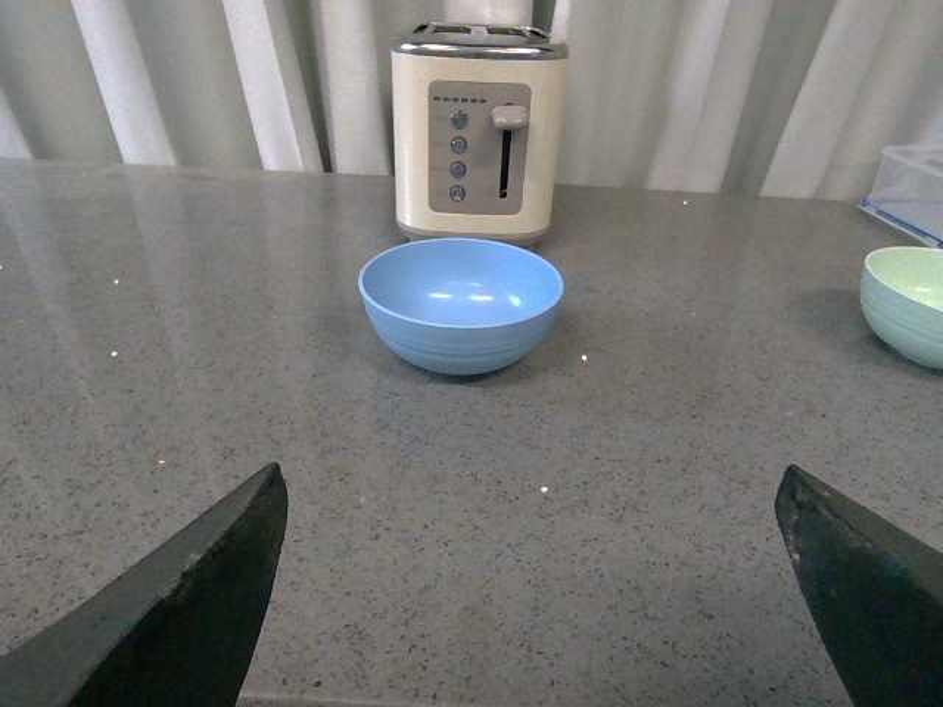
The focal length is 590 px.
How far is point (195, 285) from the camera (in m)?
0.492
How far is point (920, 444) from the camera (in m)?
0.352
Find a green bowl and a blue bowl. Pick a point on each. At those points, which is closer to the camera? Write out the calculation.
Green bowl: at (906, 302), depth: about 39.7 cm
Blue bowl: at (460, 305), depth: about 45.6 cm
Compare the depths: 39.7 < 45.6
Closer to the camera: green bowl
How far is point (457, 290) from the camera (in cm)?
46.4
